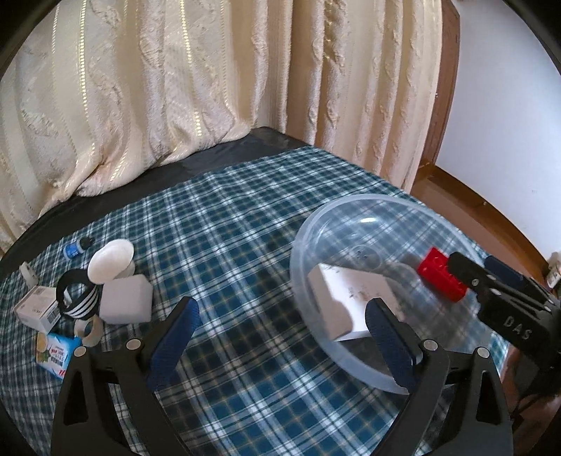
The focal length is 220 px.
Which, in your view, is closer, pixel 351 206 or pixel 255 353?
pixel 255 353

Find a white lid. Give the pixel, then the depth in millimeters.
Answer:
[110, 260], 183 millimeters

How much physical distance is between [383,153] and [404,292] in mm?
887

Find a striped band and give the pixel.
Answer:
(75, 297)

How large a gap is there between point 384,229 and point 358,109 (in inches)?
26.54

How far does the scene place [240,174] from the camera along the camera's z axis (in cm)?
34.1

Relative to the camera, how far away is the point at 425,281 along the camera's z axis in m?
0.195

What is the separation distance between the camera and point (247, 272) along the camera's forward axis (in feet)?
0.671

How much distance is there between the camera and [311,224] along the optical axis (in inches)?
8.06

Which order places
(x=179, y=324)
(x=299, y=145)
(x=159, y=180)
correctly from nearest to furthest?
(x=179, y=324) → (x=159, y=180) → (x=299, y=145)

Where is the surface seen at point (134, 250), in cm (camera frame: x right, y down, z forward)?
(-17.8, 1.5, 21.9)

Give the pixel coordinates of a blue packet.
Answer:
(55,354)

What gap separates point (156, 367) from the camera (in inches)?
2.37

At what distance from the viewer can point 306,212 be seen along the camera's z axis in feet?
0.881

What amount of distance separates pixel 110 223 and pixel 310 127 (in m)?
0.523

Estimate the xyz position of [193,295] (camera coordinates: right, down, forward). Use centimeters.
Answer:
(-8.1, 5.2, 18.4)

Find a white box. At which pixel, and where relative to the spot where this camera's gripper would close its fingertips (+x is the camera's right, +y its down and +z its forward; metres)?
[353,291], offset (0.052, 0.003, 0.015)

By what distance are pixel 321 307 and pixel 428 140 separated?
6.588 ft

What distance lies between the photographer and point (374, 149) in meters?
0.864

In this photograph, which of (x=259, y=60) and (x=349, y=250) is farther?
(x=259, y=60)

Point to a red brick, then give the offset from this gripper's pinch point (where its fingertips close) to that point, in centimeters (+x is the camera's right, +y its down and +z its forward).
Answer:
(438,273), offset (16.5, 0.2, 5.0)

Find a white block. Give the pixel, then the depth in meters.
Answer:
[126, 302], 0.146 meters

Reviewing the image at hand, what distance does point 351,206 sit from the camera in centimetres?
24.1
